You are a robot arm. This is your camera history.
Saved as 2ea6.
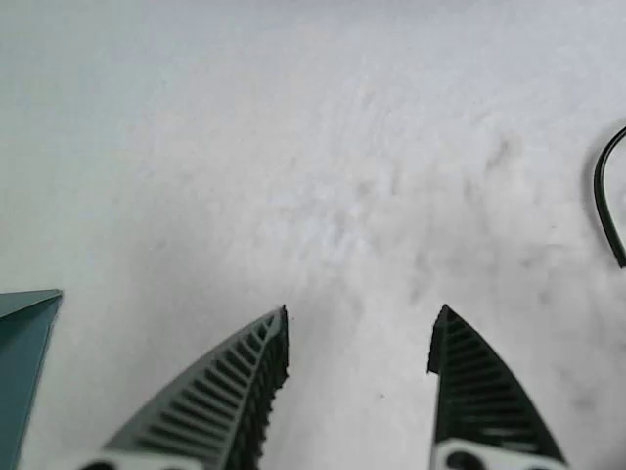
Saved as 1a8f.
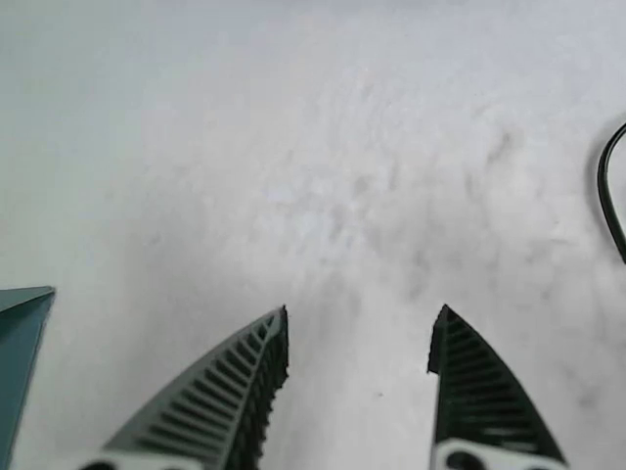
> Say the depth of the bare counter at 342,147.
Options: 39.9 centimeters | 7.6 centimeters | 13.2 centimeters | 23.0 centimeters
23.0 centimeters
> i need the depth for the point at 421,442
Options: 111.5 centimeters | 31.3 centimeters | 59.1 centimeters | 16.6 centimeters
16.6 centimeters
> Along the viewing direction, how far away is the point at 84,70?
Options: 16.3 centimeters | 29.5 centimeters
29.5 centimeters
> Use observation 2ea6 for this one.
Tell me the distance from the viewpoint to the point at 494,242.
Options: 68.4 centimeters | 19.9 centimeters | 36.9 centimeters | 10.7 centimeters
19.9 centimeters
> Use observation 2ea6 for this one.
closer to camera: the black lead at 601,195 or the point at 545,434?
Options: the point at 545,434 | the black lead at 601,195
the point at 545,434
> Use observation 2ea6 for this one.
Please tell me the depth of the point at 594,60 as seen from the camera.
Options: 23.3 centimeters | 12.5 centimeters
23.3 centimeters
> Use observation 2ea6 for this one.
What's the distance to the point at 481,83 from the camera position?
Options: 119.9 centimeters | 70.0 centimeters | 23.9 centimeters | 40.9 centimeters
23.9 centimeters
